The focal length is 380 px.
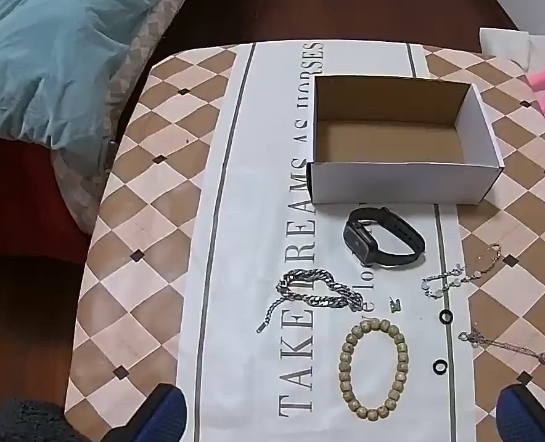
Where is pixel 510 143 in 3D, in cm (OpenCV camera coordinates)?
(28.8, -10.8, 39.6)

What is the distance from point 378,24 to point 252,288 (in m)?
1.289

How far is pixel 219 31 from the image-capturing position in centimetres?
132.8

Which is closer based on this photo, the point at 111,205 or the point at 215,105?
the point at 111,205

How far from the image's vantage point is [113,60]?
0.498 metres

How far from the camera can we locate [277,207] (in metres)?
0.387

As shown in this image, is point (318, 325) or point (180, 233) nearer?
point (318, 325)

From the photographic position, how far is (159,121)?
47.3 centimetres

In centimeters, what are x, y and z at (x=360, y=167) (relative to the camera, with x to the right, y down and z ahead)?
(7.5, -4.7, 32.0)

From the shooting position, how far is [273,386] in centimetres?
30.3

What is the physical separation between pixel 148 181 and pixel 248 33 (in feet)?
3.574

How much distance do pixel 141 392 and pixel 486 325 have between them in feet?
1.084

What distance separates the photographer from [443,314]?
0.312 m

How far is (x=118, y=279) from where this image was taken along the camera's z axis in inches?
14.63

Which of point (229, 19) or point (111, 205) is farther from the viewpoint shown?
point (229, 19)

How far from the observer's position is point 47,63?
40.9cm

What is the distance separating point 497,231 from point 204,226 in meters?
0.305
